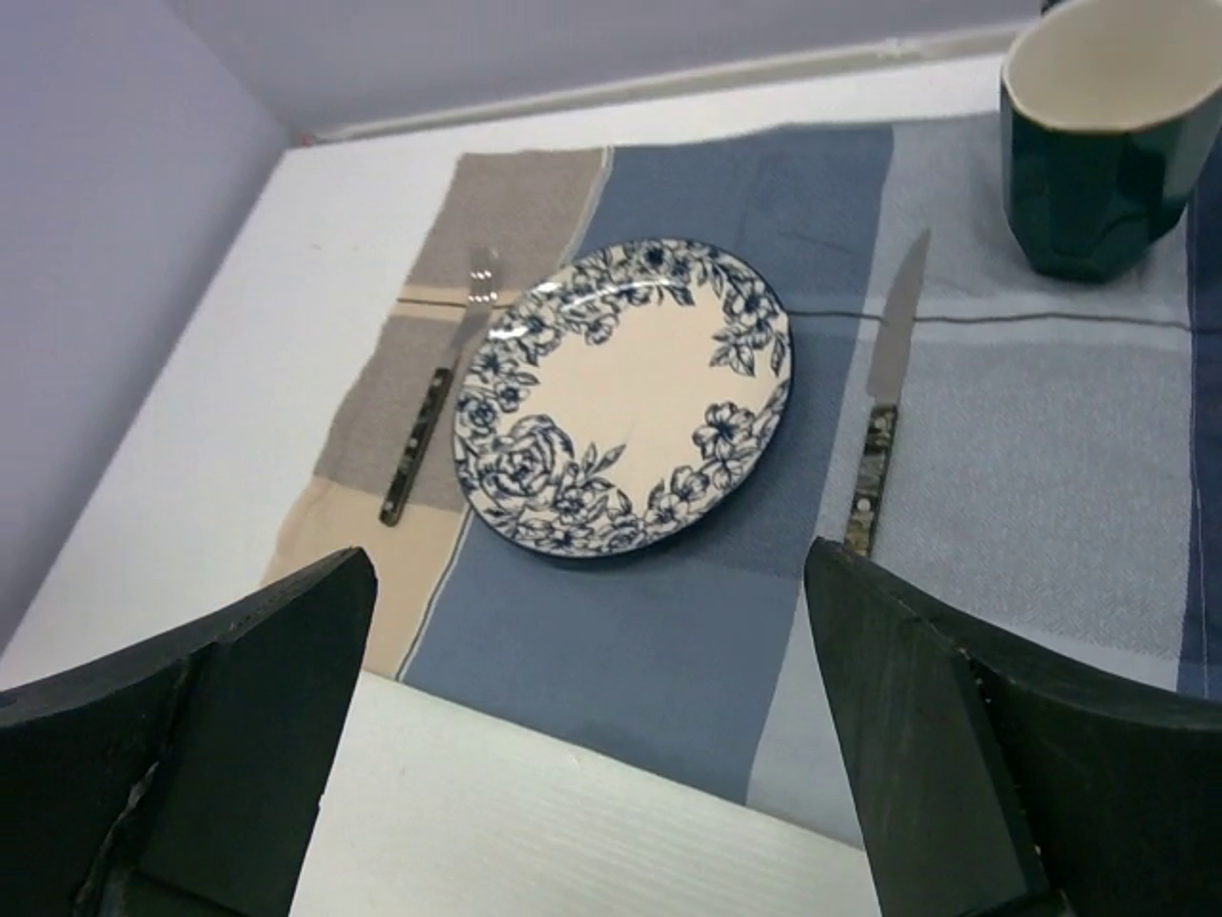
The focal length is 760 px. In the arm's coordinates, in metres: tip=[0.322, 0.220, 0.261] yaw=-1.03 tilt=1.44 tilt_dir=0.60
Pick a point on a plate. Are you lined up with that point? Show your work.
Plate: pixel (625, 392)
Spot straight below the gripper: (814, 760)
Gap right in the image ~ -0.080 m
Gap up in the image ~ 0.213 m
Image right, in the arm's axes = (cos(yaw), sin(yaw)) = (cos(-1.03), sin(-1.03)) = (0.515, -0.857)
Image up, in the arm's axes = (-sin(yaw), cos(yaw)) = (0.857, 0.515)
Move = gap right * image right + gap up * image up = -0.080 * (0.515, -0.857) + 0.213 * (0.857, 0.515) = (0.141, 0.178) m
New position = tip + move = (0.322, 0.220) + (0.141, 0.178) = (0.463, 0.398) m
Distance to move = sqrt(0.141**2 + 0.178**2) = 0.227 m
Lined up (within 0.02 m)? 0.227 >= 0.02, so no
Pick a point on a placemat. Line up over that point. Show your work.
Placemat: pixel (1054, 505)
Spot straight below the gripper: (814, 760)
Gap right in the image ~ 0.120 m
Gap up in the image ~ 0.096 m
Image right, in the arm's axes = (cos(yaw), sin(yaw)) = (cos(-1.03), sin(-1.03)) = (0.515, -0.857)
Image up, in the arm's axes = (-sin(yaw), cos(yaw)) = (0.857, 0.515)
Move = gap right * image right + gap up * image up = 0.120 * (0.515, -0.857) + 0.096 * (0.857, 0.515) = (0.144, -0.053) m
New position = tip + move = (0.322, 0.220) + (0.144, -0.053) = (0.466, 0.167) m
Distance to move = sqrt(0.144**2 + (-0.053)**2) = 0.153 m
Lined up to begin with (within 0.02 m)? 0.153 >= 0.02, so no
